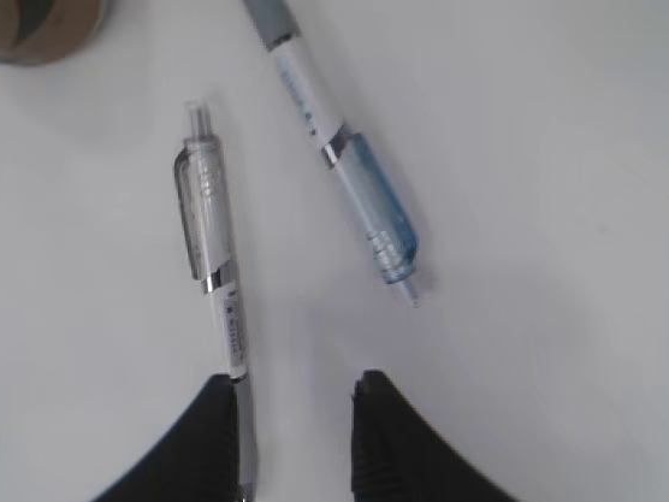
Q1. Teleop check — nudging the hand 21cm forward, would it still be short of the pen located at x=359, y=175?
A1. Nope

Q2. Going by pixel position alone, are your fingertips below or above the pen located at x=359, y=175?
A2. Below

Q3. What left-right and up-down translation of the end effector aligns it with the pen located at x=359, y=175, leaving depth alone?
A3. 2.3cm to the right and 2.1cm up

